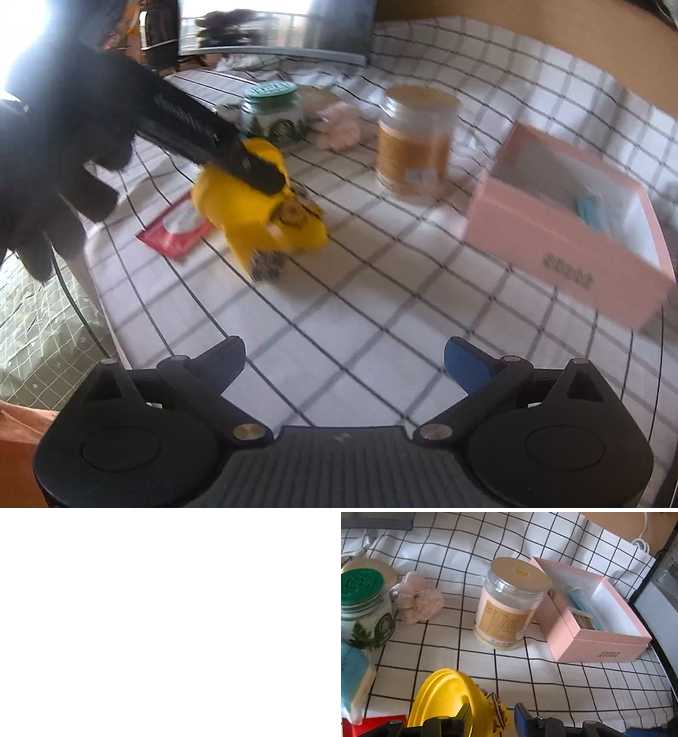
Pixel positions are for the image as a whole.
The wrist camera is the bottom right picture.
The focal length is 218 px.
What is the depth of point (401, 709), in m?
0.205
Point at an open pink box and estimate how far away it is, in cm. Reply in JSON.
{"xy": [593, 617], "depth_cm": 40.0}
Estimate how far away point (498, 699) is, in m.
0.240
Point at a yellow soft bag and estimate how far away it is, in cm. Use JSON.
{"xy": [448, 695], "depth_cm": 17.3}
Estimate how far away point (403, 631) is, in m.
0.267
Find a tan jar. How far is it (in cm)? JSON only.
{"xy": [509, 603], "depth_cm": 23.4}
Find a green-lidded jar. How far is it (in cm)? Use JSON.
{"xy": [359, 608], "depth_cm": 18.1}
